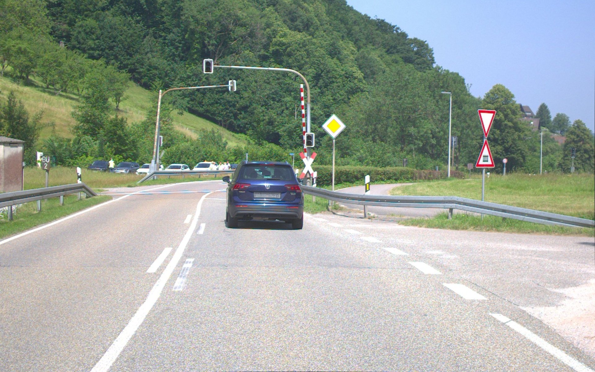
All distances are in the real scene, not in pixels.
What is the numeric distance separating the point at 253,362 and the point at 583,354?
2823mm

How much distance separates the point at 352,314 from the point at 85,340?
304cm

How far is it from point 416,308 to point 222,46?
1502 inches

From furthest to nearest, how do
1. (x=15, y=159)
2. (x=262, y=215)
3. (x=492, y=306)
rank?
(x=15, y=159)
(x=262, y=215)
(x=492, y=306)

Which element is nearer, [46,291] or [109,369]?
[109,369]

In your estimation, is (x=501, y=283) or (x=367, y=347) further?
(x=501, y=283)

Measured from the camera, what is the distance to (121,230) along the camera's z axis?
23.3 metres

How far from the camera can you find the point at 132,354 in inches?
344

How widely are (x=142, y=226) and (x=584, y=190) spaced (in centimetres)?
1981

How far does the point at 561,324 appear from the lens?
10891mm

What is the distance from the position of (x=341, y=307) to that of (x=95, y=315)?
274cm

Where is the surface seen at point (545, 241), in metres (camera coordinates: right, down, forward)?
(5.39, 1.26, 22.87)

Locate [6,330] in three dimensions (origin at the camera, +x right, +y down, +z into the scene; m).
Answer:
(-2.69, 1.37, 9.86)

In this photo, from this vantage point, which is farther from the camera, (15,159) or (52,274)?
(15,159)

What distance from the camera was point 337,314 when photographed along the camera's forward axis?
11165 millimetres

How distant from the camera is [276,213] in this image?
24169 millimetres

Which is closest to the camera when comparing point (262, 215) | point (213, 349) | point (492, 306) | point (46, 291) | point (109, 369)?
point (109, 369)

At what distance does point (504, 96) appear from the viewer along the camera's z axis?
27697 mm

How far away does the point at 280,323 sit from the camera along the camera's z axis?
34.1 feet

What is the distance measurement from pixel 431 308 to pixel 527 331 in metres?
1.68

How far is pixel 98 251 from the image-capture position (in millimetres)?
18234

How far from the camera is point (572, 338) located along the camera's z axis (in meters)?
10.0

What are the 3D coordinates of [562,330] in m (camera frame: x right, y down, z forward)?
(2.64, 1.45, 10.49)
